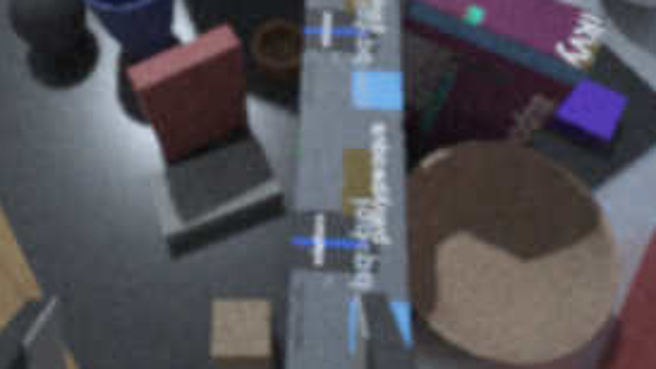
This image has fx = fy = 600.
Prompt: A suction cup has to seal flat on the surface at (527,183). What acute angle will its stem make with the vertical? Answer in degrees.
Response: 61 deg

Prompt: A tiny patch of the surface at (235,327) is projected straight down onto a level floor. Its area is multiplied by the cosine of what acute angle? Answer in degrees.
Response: 0 deg

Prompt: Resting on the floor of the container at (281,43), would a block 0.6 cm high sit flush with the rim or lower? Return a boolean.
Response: true

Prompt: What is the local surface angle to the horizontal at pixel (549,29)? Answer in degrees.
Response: 0 deg

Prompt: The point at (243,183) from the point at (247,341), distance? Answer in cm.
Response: 8.8 cm

